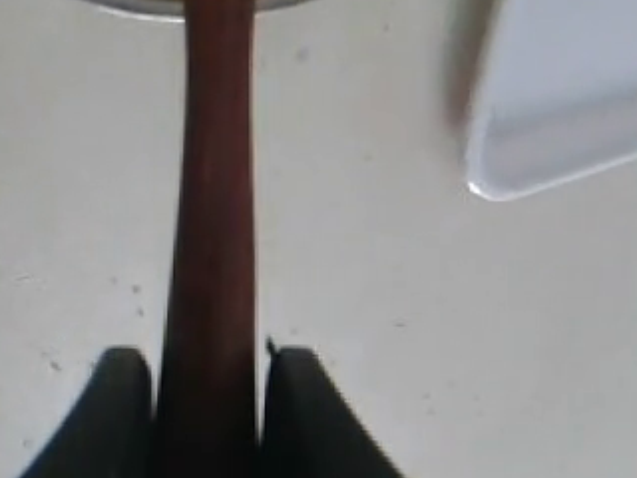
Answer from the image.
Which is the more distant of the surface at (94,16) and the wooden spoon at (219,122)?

surface at (94,16)

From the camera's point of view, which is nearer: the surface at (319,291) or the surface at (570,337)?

surface at (319,291)

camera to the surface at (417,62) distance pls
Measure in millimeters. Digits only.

289

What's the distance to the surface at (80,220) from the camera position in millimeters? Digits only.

246

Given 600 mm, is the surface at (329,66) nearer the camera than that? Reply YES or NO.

YES

